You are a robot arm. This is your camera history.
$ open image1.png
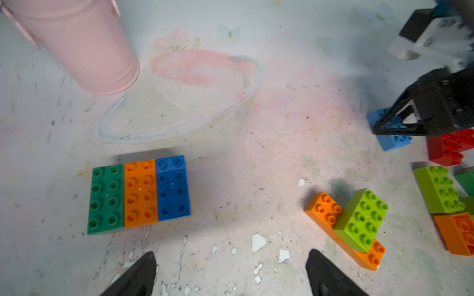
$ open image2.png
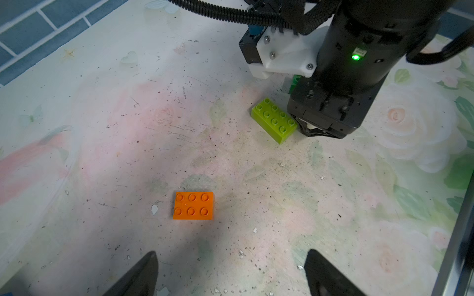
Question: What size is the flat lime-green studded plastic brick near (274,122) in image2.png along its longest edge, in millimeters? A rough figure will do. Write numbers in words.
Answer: sixty-three millimetres

